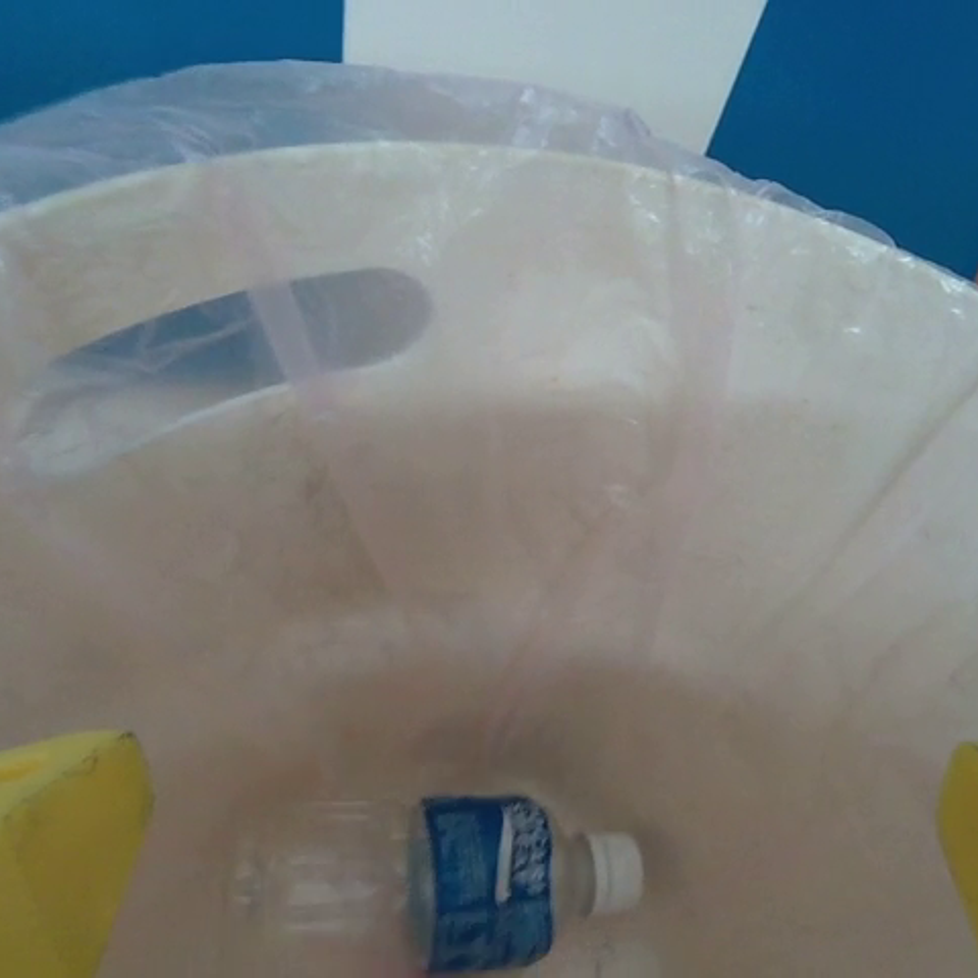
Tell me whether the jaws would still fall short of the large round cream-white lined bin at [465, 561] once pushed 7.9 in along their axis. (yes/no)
no
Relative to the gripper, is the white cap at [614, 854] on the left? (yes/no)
no
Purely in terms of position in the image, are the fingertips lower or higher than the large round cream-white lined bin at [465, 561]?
lower
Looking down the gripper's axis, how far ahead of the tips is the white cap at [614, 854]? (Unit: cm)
15.2
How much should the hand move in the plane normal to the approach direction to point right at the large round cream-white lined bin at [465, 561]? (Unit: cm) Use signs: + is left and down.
+2.3, +5.8
